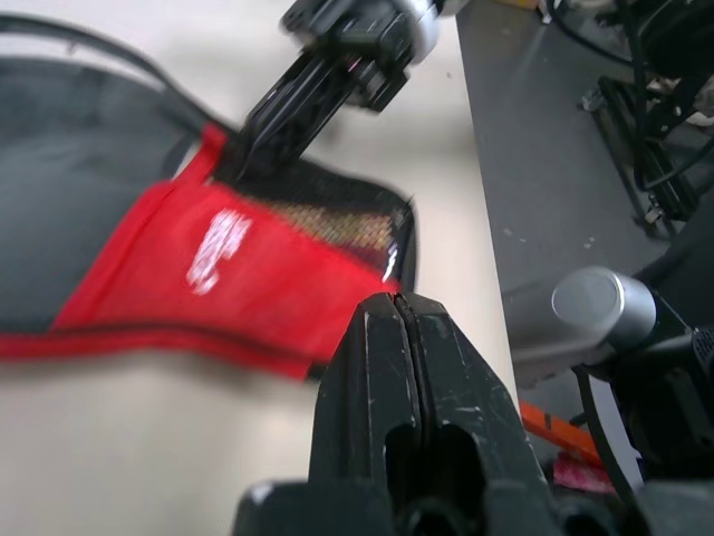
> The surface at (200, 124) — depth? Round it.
23 cm
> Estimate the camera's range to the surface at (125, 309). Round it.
15 cm
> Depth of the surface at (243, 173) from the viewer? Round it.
22 cm
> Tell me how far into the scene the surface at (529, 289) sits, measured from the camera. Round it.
43 cm
